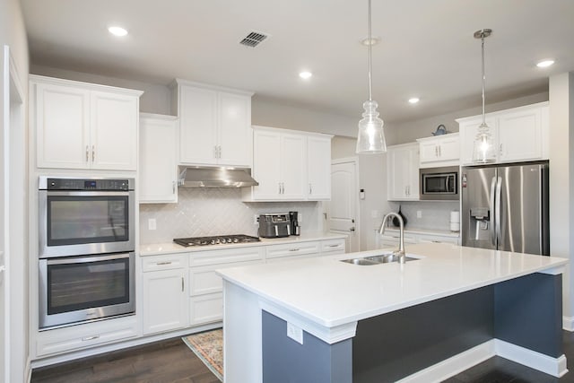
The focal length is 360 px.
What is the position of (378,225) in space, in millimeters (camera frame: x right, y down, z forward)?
(1523, 565, 5941)

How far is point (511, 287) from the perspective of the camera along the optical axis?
3055mm

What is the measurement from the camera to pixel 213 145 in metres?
3.98

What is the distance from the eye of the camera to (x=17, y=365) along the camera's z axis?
7.88 feet

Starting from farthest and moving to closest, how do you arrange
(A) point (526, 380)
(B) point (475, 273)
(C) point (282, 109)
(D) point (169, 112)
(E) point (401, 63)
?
(C) point (282, 109) > (D) point (169, 112) > (E) point (401, 63) > (A) point (526, 380) > (B) point (475, 273)

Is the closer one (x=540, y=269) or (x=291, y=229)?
(x=540, y=269)

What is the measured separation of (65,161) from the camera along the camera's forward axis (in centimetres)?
302

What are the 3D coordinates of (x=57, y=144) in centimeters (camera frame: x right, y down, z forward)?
(-191, -39, 300)

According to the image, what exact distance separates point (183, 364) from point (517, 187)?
3.84m

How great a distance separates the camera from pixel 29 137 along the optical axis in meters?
2.84

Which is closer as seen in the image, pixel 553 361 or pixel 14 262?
pixel 14 262

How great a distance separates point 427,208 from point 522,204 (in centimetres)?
192

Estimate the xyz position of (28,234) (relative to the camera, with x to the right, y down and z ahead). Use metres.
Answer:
(-2.04, 0.34, 2.82)

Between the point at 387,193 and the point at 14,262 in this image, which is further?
the point at 387,193

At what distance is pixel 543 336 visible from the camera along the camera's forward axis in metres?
2.88

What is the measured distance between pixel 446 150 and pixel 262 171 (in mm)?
2636

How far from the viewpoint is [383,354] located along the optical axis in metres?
2.42

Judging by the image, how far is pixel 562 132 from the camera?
3.72 metres

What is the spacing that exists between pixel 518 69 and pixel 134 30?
11.8ft

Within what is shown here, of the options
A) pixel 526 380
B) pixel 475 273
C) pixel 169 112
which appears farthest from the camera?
pixel 169 112

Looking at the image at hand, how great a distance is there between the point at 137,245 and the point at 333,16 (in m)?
2.57

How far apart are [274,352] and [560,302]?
7.87 ft

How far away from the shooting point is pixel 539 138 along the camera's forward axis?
3.89 m
